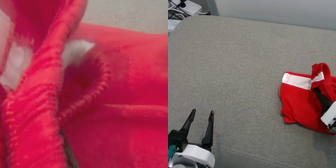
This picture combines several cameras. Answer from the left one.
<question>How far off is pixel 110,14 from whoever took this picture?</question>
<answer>The depth is 28.7 centimeters.</answer>
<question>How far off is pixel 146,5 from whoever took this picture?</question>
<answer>The depth is 27.1 centimeters.</answer>
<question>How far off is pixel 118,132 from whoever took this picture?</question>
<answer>The depth is 12.6 centimeters.</answer>
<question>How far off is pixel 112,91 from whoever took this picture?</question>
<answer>The depth is 13.6 centimeters.</answer>
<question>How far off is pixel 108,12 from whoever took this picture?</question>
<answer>The depth is 29.0 centimeters.</answer>
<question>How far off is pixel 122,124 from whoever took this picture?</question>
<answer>The depth is 12.7 centimeters.</answer>
